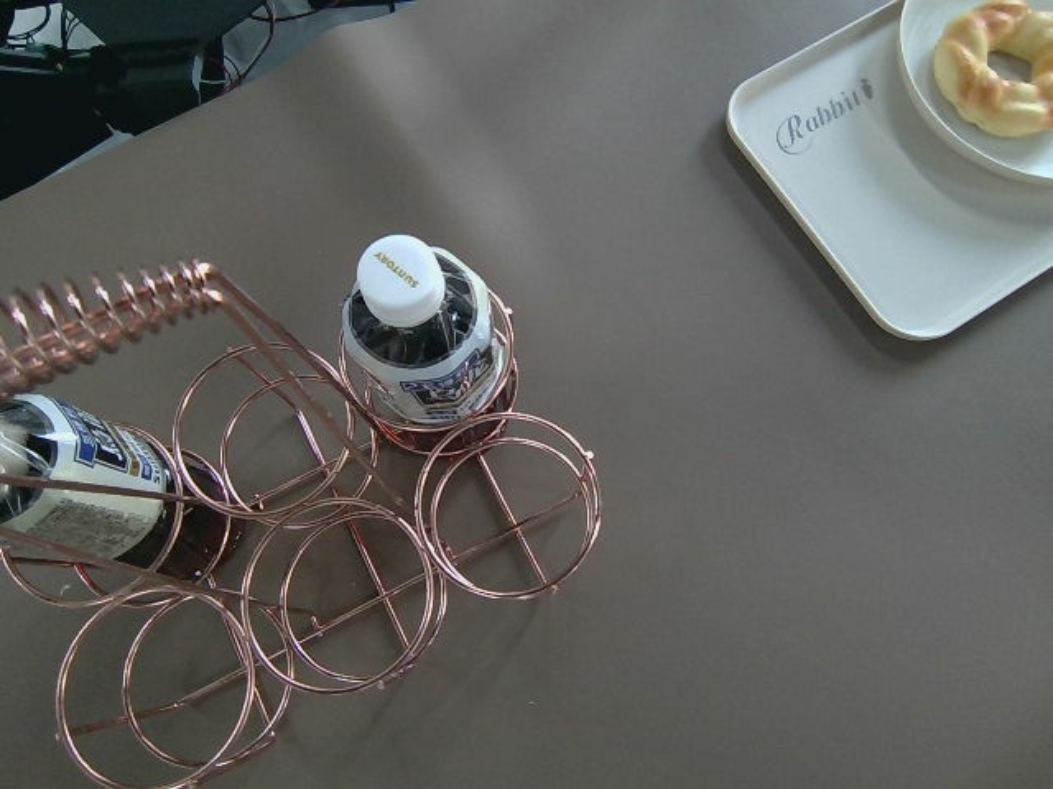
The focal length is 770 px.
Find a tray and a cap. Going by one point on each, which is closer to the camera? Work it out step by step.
Tray: at (927, 234), depth ≈ 51.3 cm
Cap: at (400, 275), depth ≈ 27.5 cm
Comparison: 27.5 < 51.3
Closer: cap
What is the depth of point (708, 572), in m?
0.46
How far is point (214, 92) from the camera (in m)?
0.62
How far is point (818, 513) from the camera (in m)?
0.47
